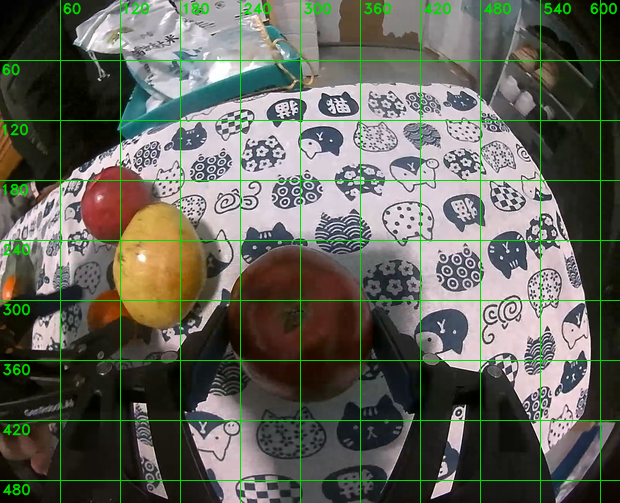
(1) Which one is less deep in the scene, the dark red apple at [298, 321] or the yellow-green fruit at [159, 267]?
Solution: the dark red apple
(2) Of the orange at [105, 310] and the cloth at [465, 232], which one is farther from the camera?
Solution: the cloth
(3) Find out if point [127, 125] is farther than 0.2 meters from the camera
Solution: yes
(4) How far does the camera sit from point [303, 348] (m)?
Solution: 0.078 meters
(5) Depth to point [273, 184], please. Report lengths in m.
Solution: 0.191 meters
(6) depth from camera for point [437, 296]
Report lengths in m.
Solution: 0.141 meters
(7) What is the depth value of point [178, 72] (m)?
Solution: 0.324 meters
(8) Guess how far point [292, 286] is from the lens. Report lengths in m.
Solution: 0.085 meters
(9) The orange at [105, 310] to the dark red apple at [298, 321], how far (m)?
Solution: 0.148 meters
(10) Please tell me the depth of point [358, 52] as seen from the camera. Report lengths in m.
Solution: 1.013 meters
